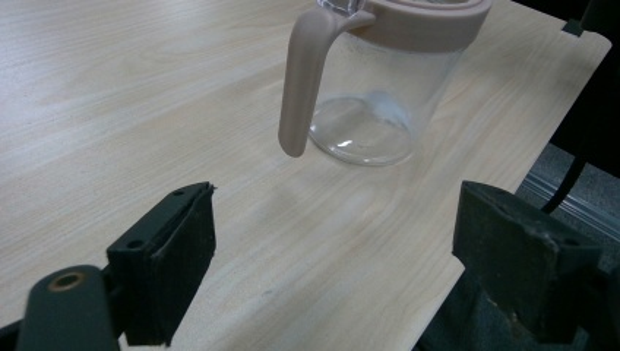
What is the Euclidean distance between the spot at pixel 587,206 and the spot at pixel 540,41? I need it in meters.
0.82 m

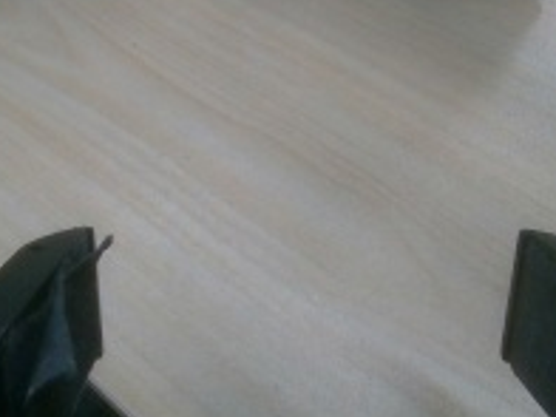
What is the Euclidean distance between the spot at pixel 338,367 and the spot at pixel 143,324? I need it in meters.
0.04 m

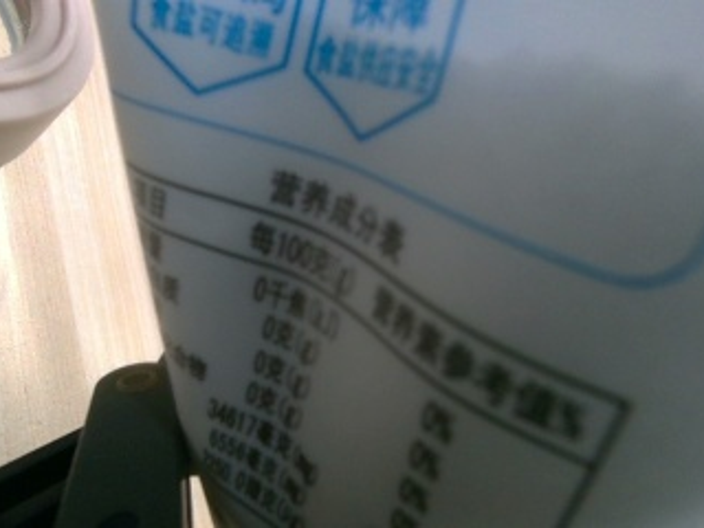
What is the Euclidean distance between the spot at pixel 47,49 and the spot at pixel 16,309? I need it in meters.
0.10 m

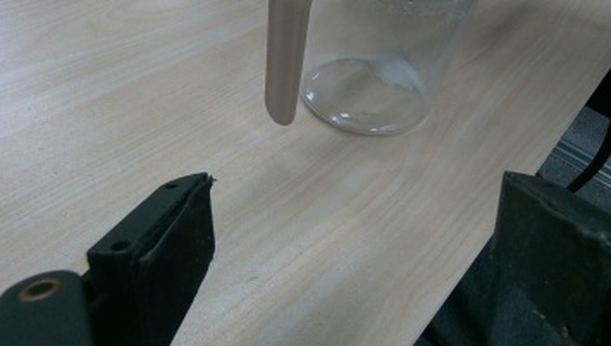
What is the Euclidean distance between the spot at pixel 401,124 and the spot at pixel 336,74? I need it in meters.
0.04 m

